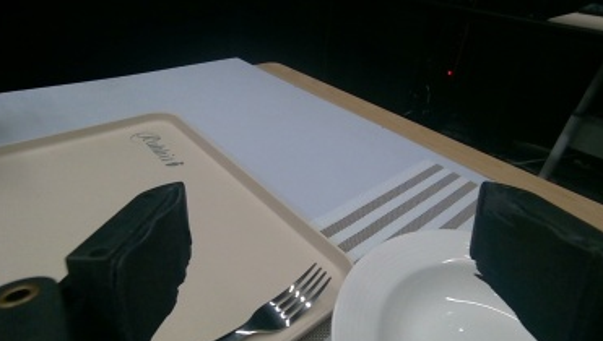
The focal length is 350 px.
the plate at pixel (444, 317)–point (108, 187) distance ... 13.0 inches.
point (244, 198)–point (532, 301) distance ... 11.9 inches.
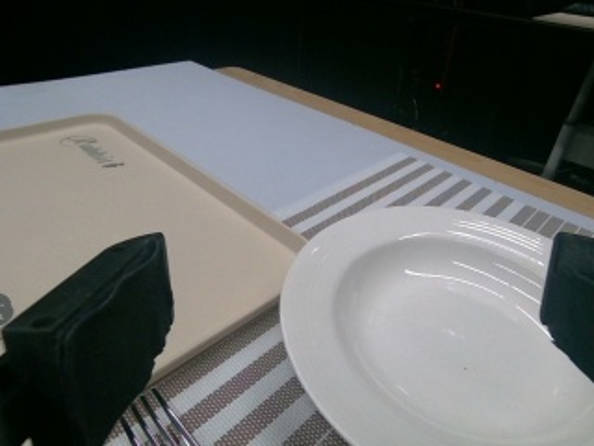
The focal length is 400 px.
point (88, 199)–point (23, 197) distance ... 2.1 inches.
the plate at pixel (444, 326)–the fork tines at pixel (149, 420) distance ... 6.7 inches.
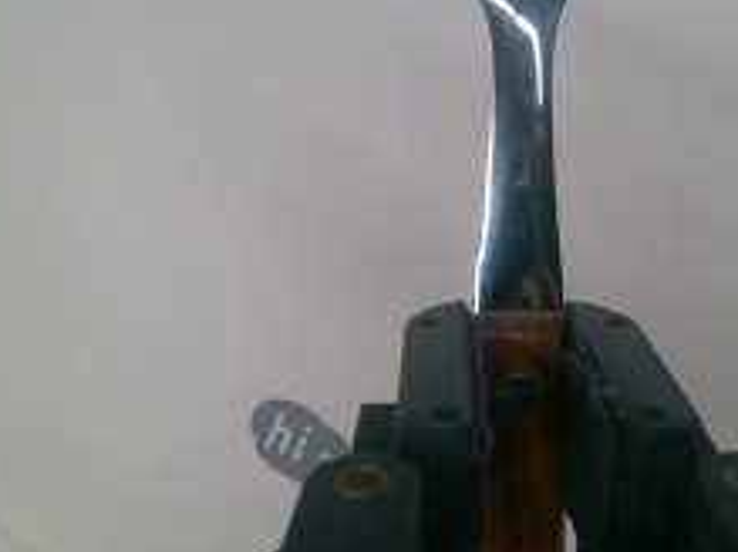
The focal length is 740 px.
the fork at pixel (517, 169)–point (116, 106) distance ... 7.1 inches.
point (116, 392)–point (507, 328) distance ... 6.3 inches.
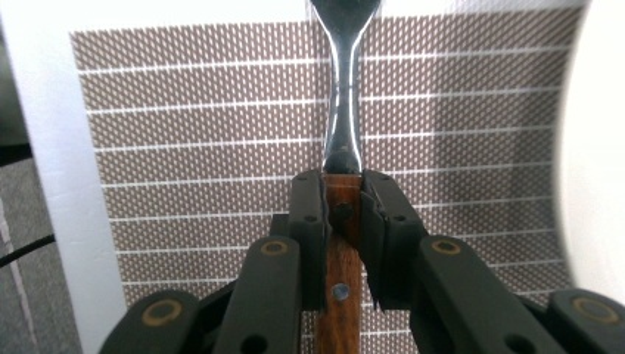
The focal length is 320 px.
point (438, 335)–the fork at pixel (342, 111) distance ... 2.6 inches.
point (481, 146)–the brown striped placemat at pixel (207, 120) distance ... 3.8 inches.
